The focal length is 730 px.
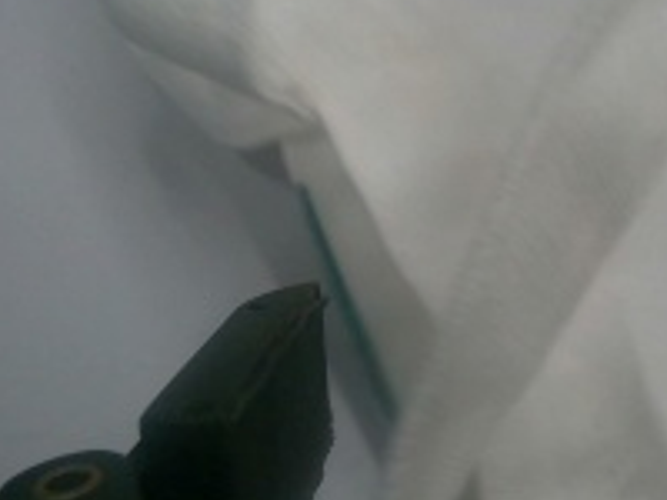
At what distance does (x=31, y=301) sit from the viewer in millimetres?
165

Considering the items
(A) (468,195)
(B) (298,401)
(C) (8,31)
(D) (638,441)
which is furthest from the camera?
(C) (8,31)

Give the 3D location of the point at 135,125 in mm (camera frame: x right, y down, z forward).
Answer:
(-45, -29, 185)

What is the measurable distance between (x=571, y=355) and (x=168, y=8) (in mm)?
95

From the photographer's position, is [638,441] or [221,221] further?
[221,221]

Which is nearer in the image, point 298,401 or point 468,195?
point 298,401

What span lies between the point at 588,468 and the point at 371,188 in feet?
0.22

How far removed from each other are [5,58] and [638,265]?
0.522ft

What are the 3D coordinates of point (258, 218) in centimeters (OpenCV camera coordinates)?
(-1.6, -0.7, 16.8)

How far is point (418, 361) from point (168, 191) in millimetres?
84

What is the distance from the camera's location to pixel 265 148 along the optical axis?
0.18 meters

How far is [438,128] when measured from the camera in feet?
0.50

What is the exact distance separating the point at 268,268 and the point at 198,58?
0.04 meters

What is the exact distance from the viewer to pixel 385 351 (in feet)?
0.40

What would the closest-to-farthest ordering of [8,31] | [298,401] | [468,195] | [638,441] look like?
[298,401] → [638,441] → [468,195] → [8,31]

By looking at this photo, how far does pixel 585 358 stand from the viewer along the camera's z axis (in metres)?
0.12

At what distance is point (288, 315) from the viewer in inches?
3.66

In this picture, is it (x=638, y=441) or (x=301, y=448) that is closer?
(x=301, y=448)

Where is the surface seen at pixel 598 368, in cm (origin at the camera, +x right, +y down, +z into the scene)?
(4.8, 2.1, 12.4)

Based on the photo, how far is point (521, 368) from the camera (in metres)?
0.11

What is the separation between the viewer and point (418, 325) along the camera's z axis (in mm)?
118

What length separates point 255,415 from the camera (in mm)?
76
